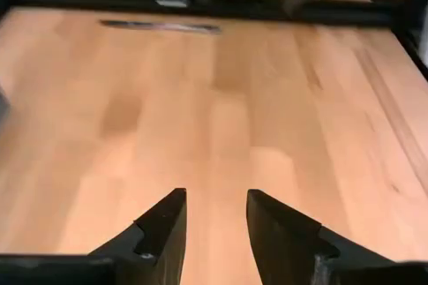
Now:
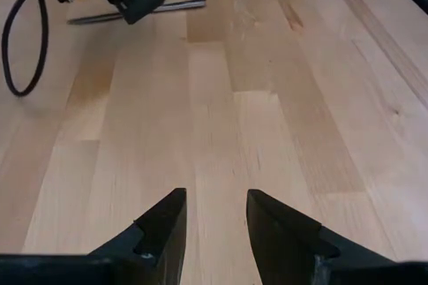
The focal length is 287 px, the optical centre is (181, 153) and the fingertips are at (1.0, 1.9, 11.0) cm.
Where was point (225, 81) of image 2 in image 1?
[244, 134]
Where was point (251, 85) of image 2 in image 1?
[268, 141]
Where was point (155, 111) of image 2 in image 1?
[178, 156]
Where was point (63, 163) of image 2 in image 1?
[90, 196]
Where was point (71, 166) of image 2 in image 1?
[97, 200]
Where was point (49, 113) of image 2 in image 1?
[80, 142]
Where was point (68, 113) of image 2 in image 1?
[97, 145]
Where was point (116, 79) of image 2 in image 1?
[143, 119]
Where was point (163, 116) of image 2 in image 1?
[185, 163]
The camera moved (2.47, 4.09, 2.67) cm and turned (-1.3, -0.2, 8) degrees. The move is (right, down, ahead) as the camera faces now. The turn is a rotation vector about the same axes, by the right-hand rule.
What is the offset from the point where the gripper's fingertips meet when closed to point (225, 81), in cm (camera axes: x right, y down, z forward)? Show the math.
Same point in image 1: (244, 134)
Lens distortion: small
With the camera's turn undone = (244, 134) rotated by (1.3, 0.2, -8) degrees = (241, 119)
Shift in y = 119 - 81 = 38 px
Pixels from centre = 119 - 153 = -34 px
Depth = (focal length * move down - pixels from centre * move ahead) / shift = (287 * 4.09 - (-34) * 2.67) / 38 = (1173.83 - (-90.78)) / 38 = 1264.61 / 38 = 33.3 cm
Right of the camera = (x - centre x) * depth / focal length = (225 - 181) * 33.3 / 287 = 5.1 cm
Down from the camera = (y - centre y) * depth / focal length = (81 - 153) * 33.3 / 287 = -8.4 cm
From the fingertips = (right, down, depth) - fingertips = (5.1, -8.4, 33.3) - (1.0, 1.9, 11.0) = (4.1, -10.3, 22.3) cm
Between the fingers? no
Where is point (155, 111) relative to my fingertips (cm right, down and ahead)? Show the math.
Same point in image 1: (178, 156)
Lens distortion: small
With the camera's turn undone = (178, 156) rotated by (1.3, 0.2, -8) degrees = (179, 150)
Shift in y = 150 - 111 = 39 px
Pixels from centre = 150 - 153 = -3 px
Depth = (focal length * move down - pixels from centre * move ahead) / shift = (287 * 4.09 - (-3) * 2.67) / 39 = (1173.83 - (-8.01)) / 39 = 1181.84 / 39 = 30.3 cm
Right of the camera = (x - centre x) * depth / focal length = (155 - 181) * 30.3 / 287 = -2.7 cm
Down from the camera = (y - centre y) * depth / focal length = (111 - 153) * 30.3 / 287 = -4.4 cm
From the fingertips = (right, down, depth) - fingertips = (-2.7, -4.4, 30.3) - (1.0, 1.9, 11.0) = (-3.7, -6.3, 19.3) cm
Between the fingers? no
